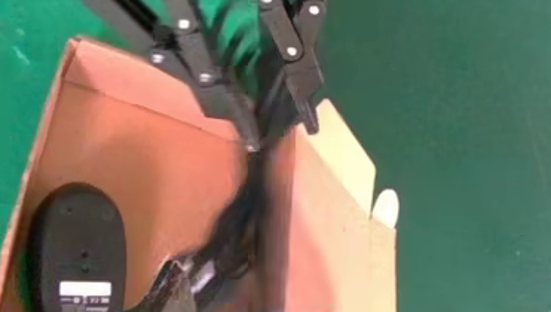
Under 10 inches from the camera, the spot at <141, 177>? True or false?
False

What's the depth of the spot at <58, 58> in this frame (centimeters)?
Around 54.3 centimeters

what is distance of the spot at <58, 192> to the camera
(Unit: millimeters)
Around 444 millimeters

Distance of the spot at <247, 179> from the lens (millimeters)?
Around 568 millimeters

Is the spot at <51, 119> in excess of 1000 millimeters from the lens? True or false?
False

